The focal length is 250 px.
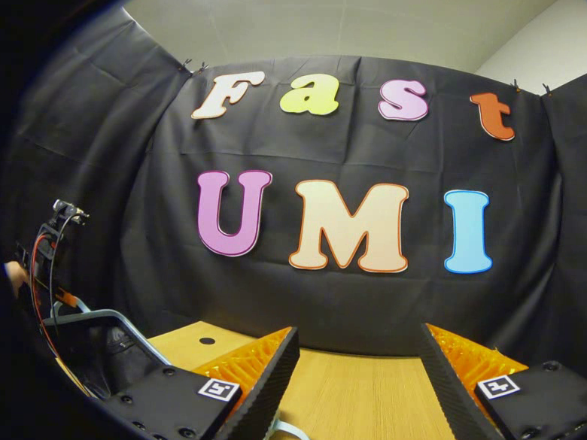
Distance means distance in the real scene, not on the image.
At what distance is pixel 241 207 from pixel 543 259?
1.12 meters

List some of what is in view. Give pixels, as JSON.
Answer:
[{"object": "lid", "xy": [97, 338]}]

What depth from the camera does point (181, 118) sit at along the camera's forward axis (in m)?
0.92

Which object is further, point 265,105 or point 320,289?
point 265,105

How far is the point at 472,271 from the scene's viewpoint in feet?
1.94

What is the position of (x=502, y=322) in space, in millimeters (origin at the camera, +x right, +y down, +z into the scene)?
(719, 440, 552)

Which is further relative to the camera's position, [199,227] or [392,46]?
[392,46]

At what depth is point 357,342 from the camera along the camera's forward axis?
645mm

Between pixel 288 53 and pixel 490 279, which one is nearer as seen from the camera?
pixel 490 279

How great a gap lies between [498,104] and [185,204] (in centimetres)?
133.6

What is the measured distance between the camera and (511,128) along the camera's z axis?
1.995ft

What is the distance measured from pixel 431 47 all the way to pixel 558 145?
1680 mm

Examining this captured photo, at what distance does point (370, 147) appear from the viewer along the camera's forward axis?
0.73m

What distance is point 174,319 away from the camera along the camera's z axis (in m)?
0.79

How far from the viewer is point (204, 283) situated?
0.76 meters

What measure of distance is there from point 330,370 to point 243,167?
2.506 ft

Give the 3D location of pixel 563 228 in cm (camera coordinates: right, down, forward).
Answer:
(101.8, 3.6, 48.5)

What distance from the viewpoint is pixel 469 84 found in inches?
26.47
